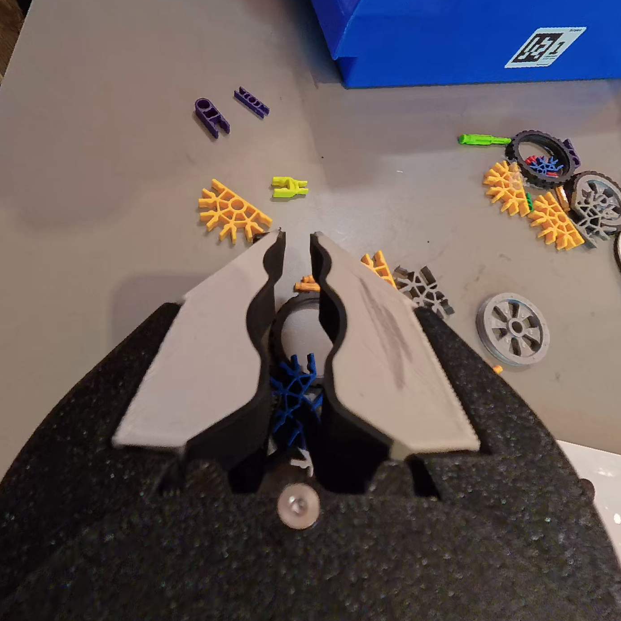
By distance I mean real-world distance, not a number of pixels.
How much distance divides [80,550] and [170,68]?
0.770 ft

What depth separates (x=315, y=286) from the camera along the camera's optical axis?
178 millimetres

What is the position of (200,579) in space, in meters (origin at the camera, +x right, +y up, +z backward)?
(-0.014, -0.032, -0.048)

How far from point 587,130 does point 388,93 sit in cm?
15.8

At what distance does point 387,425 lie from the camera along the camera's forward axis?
0.229 ft

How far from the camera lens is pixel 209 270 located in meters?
0.173

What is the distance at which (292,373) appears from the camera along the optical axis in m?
0.157

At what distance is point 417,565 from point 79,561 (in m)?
0.043

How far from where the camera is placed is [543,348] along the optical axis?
19.5 centimetres

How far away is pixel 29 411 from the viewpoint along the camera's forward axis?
0.143 m

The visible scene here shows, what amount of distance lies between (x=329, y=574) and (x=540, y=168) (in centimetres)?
26.8

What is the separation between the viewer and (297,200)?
7.64 inches

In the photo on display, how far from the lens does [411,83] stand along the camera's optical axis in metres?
0.232

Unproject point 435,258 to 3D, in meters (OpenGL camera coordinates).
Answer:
(0.070, 0.031, -0.204)

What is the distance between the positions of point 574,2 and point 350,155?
0.155 metres

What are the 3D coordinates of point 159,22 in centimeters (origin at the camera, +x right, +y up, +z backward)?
(-9.4, 18.1, -20.5)

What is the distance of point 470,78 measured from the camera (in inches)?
9.55
